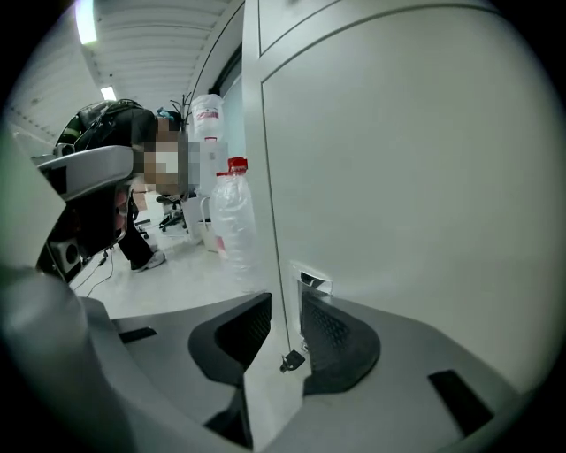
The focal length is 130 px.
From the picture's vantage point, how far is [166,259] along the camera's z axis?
755 mm

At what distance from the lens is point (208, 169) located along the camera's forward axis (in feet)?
3.16

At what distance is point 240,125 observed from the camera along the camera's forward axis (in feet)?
4.58

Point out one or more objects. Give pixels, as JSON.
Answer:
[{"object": "dangling key", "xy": [289, 362]}]

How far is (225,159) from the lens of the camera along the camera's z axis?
1.02 meters

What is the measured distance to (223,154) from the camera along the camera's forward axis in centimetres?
99.7

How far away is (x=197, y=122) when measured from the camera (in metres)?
0.85
